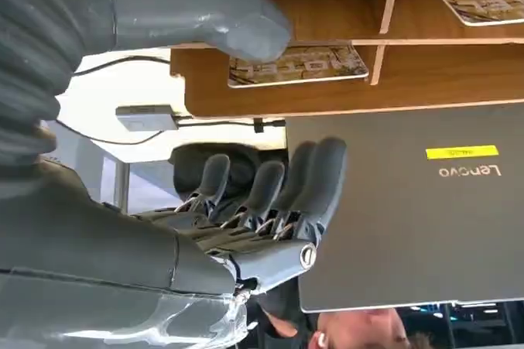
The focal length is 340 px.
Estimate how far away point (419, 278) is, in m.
0.292
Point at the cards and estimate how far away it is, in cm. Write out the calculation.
Pixel: (299, 64)
Opposite edges: (228, 69), (362, 58)
Span in the image = √((362 - 228)² + (69 - 58)²) = 134 px
True span ≈ 5.6 cm
Depth = focal length · true span / span in the image = 340 · 5.6 / 134 = 14.2 cm
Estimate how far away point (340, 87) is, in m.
0.180
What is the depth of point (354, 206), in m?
0.331
